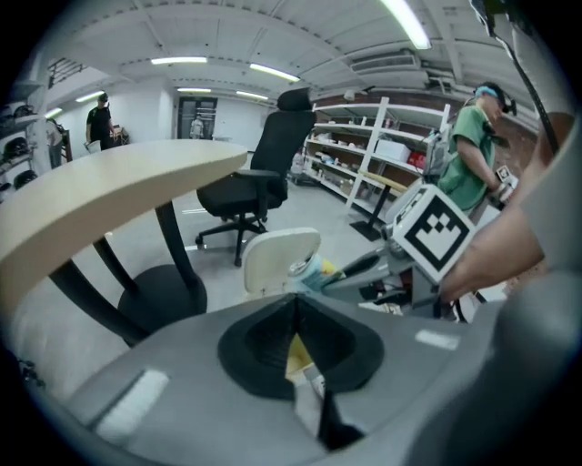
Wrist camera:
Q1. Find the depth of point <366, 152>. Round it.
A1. Roughly 1.9m

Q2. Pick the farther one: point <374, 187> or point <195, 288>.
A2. Point <374, 187>

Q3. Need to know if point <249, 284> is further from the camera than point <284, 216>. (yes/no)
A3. No

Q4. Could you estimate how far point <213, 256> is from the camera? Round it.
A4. Roughly 0.9m

